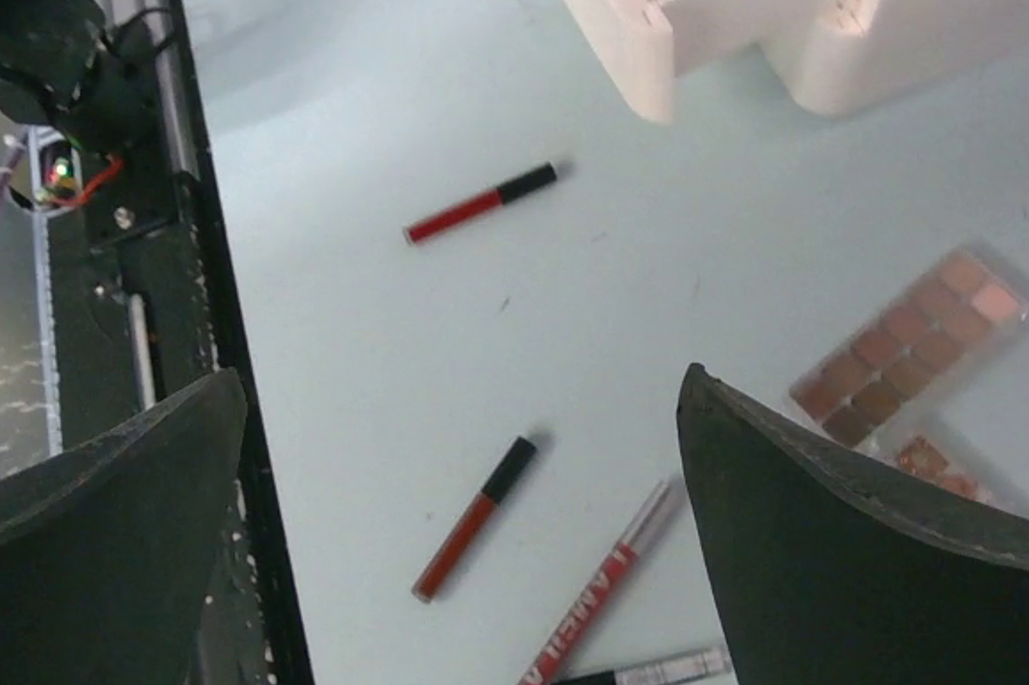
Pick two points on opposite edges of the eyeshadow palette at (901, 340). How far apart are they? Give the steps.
Actual size ≈ 4.5 cm
Edges: (879, 314), (937, 382)
Size in the image = √((937 - 879)² + (382 - 314)²) = 89 px
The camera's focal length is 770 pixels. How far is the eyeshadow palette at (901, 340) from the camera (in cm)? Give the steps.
Depth = focal length · actual size / size in the image = 770 · 4.5 / 89 = 38.9 cm
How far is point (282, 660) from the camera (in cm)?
43.2
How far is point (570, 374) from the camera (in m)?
0.448
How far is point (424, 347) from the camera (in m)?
0.474
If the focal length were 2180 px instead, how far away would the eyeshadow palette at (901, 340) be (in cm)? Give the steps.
Depth = focal length · actual size / size in the image = 2180 · 4.5 / 89 = 110.2 cm
